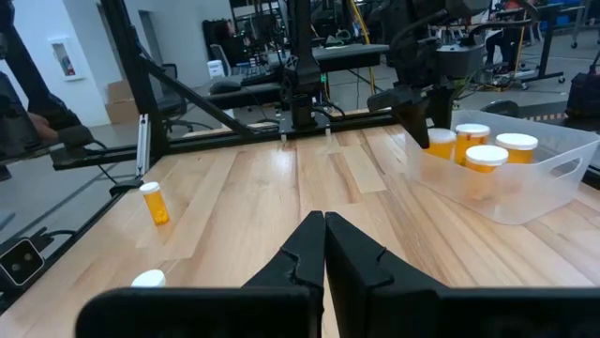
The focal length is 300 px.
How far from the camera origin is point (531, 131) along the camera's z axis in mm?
403

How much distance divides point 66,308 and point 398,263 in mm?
376

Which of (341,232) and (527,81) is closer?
(341,232)

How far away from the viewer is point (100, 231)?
1.488 feet

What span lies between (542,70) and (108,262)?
4.520 m

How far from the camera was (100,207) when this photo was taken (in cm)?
52.8

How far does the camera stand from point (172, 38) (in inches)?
186.81

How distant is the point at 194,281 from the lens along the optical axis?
0.319 metres

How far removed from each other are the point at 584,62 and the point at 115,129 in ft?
20.366

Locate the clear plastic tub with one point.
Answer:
(525, 192)

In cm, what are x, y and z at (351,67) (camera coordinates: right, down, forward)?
(19.9, -38.1, 112.7)

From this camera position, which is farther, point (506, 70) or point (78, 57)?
point (78, 57)

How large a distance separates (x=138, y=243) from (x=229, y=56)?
12.389 ft

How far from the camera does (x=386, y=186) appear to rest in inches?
18.33

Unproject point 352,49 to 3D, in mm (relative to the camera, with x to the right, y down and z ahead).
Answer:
(210, -464, 1169)

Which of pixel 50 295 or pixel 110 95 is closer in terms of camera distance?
pixel 50 295

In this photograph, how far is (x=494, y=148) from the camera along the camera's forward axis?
37.2 cm

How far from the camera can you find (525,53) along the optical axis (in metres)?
3.799
